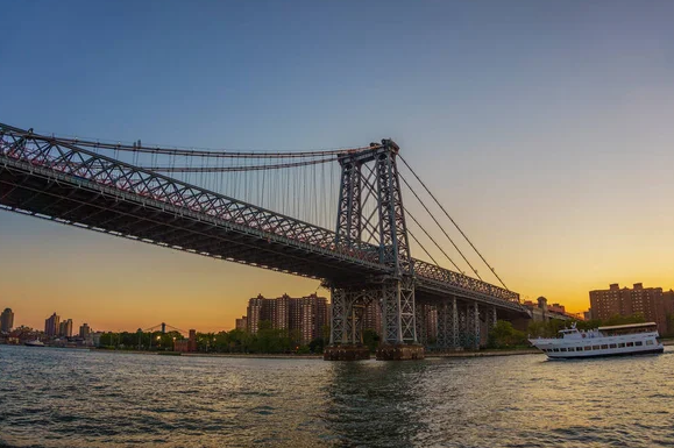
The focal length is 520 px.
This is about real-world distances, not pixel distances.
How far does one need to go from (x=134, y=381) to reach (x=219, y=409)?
86.2 ft

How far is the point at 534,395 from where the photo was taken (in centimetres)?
3378

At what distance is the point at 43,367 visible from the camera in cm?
7721

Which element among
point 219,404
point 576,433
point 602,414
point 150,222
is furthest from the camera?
point 150,222

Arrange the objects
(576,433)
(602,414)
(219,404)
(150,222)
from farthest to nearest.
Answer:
(150,222) > (219,404) > (602,414) > (576,433)

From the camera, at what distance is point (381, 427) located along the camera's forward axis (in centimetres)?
2252

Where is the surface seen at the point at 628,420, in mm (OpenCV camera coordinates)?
(13378, 9048, 23594)

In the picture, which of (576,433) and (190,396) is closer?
(576,433)

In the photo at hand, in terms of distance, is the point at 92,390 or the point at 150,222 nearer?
the point at 92,390

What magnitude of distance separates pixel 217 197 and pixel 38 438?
1809 inches

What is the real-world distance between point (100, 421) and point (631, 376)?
4121 cm

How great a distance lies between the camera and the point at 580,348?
259 feet

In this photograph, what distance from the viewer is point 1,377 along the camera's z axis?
175 ft

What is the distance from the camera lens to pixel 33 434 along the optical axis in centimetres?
2133

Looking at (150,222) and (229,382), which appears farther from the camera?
(150,222)

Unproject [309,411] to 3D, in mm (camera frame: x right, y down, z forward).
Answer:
(-1505, 10100, 27821)

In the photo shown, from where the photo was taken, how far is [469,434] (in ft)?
68.6

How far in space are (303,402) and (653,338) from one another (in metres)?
68.4

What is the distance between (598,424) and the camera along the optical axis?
75.4 ft

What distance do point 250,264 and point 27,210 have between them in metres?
31.8

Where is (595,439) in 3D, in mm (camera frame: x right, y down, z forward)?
(10051, 8379, 19973)

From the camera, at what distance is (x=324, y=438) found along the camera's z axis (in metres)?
20.3

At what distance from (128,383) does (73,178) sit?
1974cm
